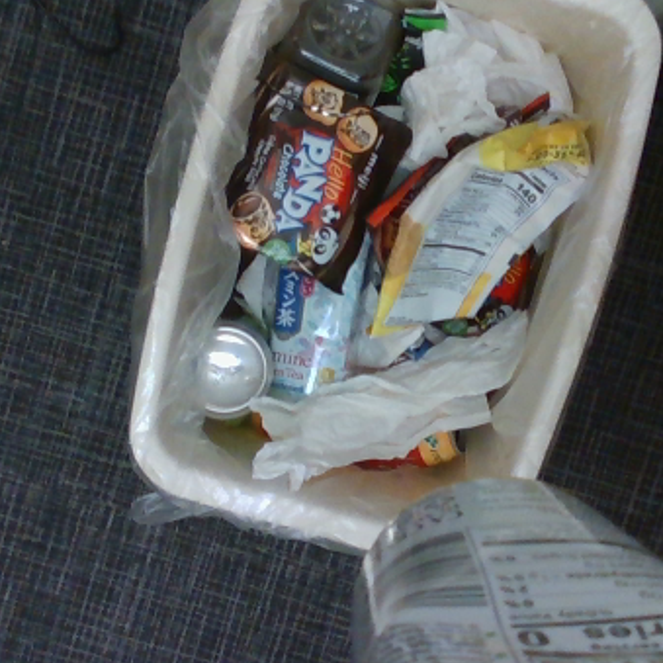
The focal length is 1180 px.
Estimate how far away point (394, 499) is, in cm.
66.8
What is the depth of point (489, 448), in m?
0.68
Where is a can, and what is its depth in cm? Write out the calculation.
Pixel: (233, 366)
Edge pixels: (234, 321), (234, 419)
Apparent span = 419 - 321 = 98 px
Actual span ~ 5.5 cm
Depth = focal length * actual span / apparent span = 1180 * 5.5 / 98 = 66.2 cm
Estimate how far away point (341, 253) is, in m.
0.67
